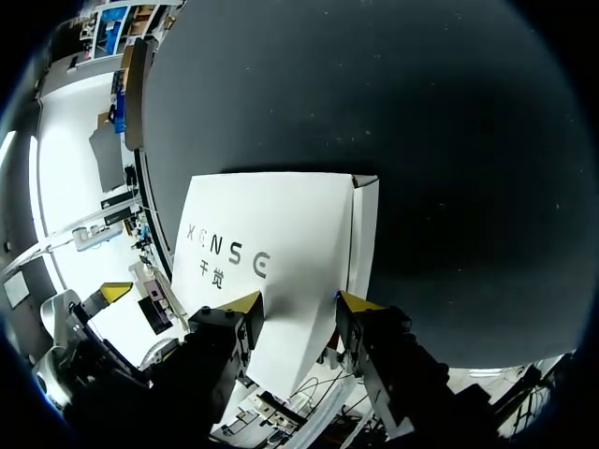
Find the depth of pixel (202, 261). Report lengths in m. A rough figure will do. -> 0.17 meters
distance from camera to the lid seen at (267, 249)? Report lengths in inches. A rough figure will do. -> 5 inches
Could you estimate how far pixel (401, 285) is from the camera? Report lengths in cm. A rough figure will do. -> 13 centimeters
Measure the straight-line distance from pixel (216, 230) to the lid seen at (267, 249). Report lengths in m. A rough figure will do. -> 0.07 meters
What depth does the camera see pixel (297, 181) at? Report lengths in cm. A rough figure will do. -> 12 centimeters
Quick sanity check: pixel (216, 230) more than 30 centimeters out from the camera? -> nope
